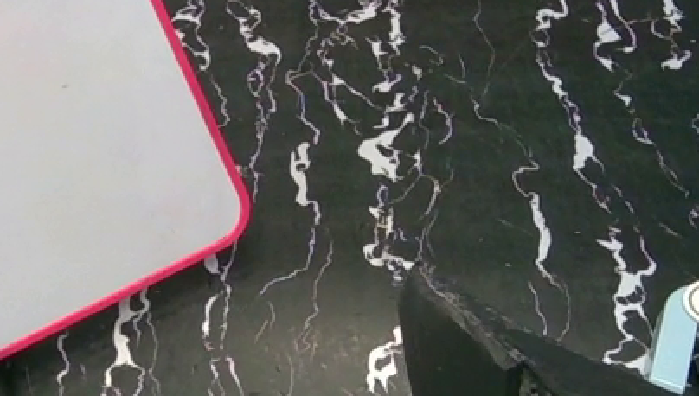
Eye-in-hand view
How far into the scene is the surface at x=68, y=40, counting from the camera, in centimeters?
38.9

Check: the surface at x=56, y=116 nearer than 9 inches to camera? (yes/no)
no

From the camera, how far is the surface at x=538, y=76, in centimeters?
53.8

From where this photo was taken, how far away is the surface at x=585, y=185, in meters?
0.484

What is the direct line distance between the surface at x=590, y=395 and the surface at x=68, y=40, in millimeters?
366

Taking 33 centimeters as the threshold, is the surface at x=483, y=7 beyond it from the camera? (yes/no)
yes

